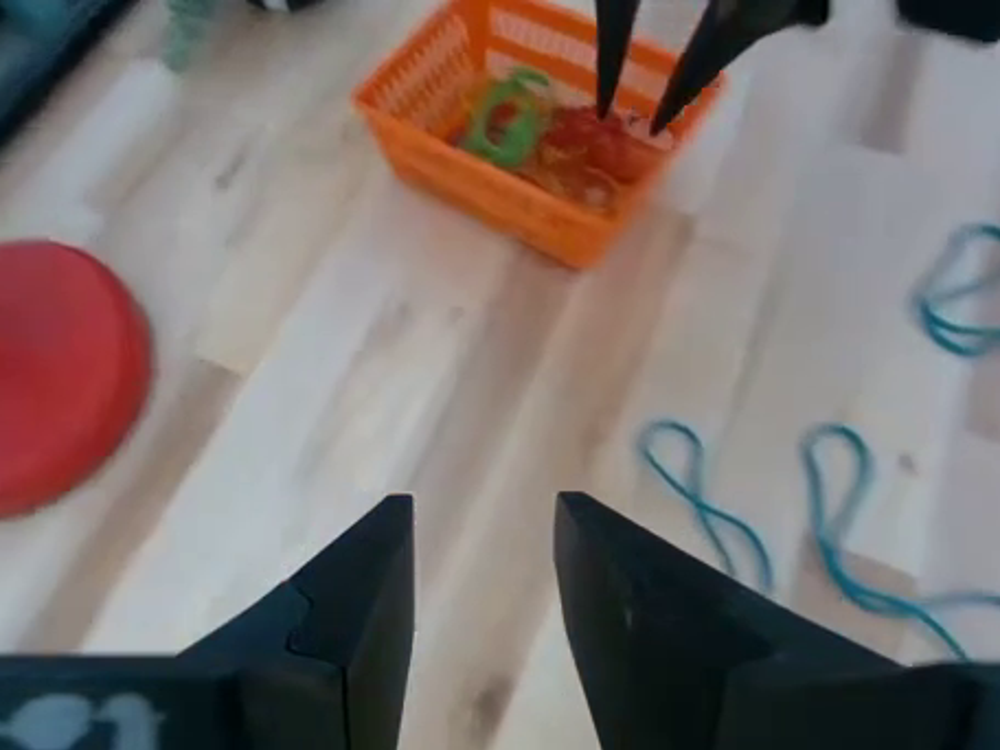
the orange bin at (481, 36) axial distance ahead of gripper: 35.1 centimetres.
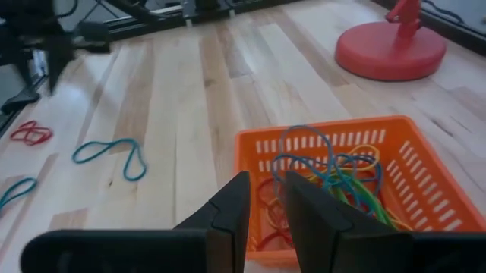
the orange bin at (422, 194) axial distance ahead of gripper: 6.8 centimetres.
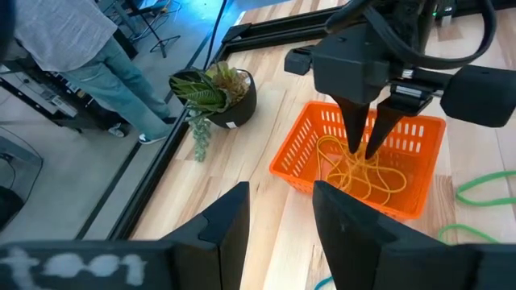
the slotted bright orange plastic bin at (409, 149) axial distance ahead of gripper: 18.4 centimetres.
